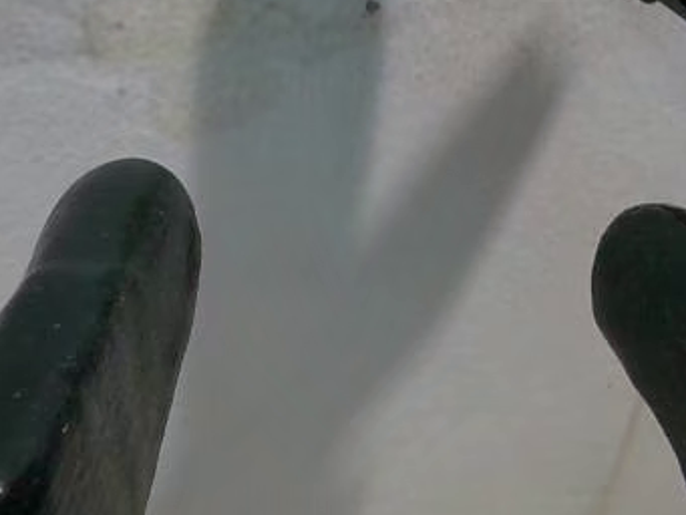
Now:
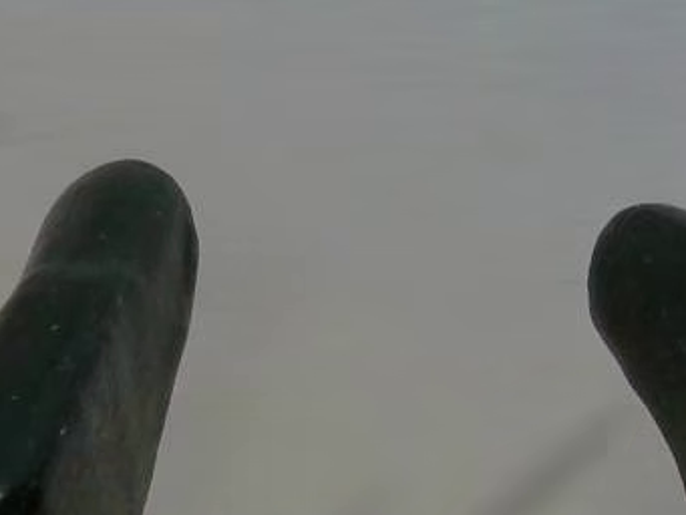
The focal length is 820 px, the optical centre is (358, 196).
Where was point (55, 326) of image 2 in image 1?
on the gripper
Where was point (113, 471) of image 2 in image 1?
on the gripper
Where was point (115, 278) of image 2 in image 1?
on the gripper
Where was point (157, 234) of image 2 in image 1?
on the gripper
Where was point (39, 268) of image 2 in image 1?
on the gripper
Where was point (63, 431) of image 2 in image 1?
on the gripper
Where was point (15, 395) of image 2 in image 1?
on the gripper
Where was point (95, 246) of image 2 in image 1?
on the gripper
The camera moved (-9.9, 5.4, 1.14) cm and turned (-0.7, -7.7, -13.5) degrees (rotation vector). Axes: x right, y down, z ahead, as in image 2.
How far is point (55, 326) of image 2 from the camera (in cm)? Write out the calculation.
Same point in image 1: it moves with the camera, so can't triangulate
Estimated depth: about 6.6 cm
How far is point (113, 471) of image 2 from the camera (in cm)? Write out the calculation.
Same point in image 1: it moves with the camera, so can't triangulate
Estimated depth: about 6.9 cm
